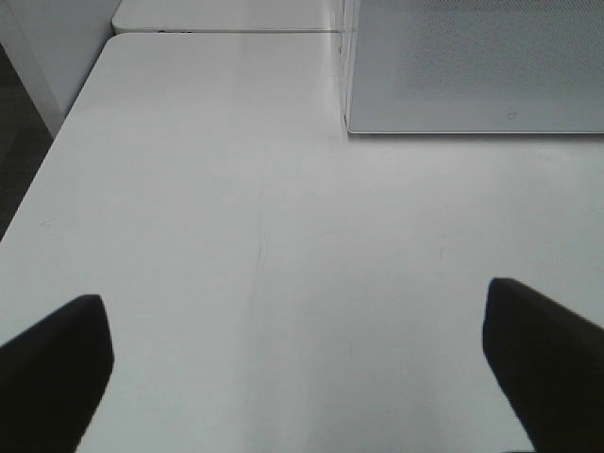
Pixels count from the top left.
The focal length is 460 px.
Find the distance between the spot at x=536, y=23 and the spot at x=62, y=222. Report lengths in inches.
approximately 20.1 in
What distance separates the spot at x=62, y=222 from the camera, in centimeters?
approximately 48.8 cm
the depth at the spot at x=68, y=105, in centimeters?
approximately 64.8 cm
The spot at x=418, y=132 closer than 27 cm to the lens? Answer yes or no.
no
